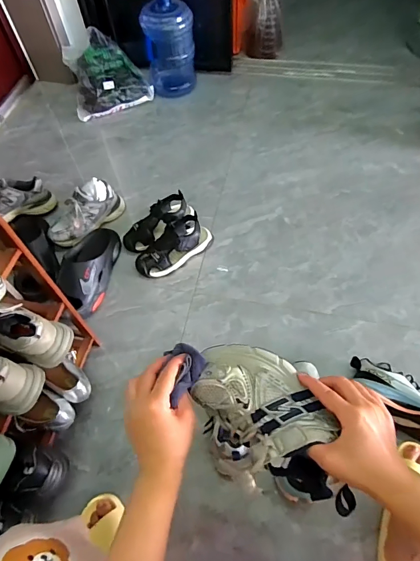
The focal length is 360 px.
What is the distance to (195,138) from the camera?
126.3 centimetres

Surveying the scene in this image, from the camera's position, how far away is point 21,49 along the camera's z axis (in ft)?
4.707

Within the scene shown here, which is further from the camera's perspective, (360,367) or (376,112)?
(376,112)

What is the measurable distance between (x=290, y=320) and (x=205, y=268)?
0.916ft

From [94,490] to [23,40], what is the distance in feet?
5.277

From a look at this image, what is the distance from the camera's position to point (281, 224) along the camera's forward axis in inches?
42.99

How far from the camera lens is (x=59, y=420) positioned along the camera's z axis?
72.9cm

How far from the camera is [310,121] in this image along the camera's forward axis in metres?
1.318

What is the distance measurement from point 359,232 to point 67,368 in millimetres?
868

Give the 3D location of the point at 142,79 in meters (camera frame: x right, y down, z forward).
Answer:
(-0.260, -0.771, 1.387)

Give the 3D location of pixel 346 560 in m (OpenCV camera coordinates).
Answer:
(0.255, 0.523, 0.674)

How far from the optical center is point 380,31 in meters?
1.562

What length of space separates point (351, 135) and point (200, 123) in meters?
0.536

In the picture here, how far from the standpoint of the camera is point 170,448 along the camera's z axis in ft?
1.235

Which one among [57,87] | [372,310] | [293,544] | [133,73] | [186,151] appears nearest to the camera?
[293,544]

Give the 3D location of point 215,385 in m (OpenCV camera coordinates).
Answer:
(0.007, 0.125, 0.430)

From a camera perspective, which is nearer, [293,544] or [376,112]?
[293,544]

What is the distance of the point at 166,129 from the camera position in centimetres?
133.0

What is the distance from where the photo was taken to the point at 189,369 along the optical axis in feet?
1.406

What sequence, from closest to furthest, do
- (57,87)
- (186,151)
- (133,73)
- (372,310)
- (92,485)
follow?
(92,485), (372,310), (186,151), (133,73), (57,87)

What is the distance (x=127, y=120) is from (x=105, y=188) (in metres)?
0.457

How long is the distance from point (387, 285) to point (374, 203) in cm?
28.3
